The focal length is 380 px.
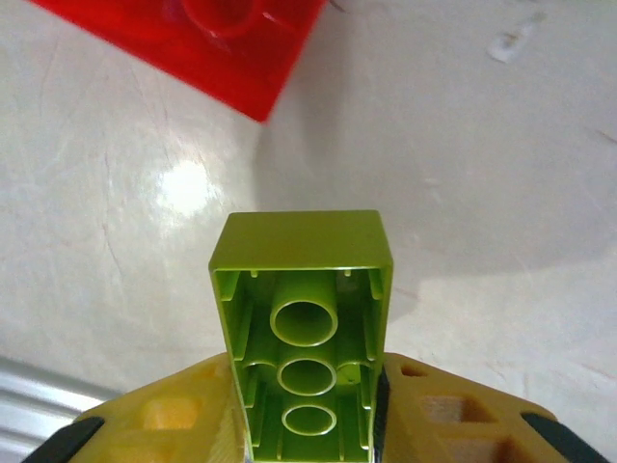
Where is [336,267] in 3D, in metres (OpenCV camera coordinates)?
(0.006, 0.006, 0.066)

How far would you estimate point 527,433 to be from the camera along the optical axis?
57mm

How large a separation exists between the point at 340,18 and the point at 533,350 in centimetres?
12.1

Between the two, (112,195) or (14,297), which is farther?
(14,297)

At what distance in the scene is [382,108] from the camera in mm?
90

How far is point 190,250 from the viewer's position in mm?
113

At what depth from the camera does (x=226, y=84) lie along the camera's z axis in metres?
0.066

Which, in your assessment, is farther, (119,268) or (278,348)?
(119,268)

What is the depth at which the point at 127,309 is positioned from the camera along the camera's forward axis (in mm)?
126

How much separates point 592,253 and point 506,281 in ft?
0.078

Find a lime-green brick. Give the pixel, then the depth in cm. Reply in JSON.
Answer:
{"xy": [304, 329], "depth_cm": 7.8}

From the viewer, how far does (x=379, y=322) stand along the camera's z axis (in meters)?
0.073

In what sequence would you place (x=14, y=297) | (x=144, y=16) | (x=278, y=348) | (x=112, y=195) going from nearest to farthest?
(x=144, y=16) < (x=278, y=348) < (x=112, y=195) < (x=14, y=297)

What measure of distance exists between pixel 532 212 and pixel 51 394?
18.6cm

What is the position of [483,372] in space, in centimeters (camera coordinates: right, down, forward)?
(6.4, 5.0, 13.5)

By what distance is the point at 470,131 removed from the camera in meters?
0.091

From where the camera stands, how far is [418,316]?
4.81 inches

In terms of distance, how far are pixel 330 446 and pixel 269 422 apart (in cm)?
1.6
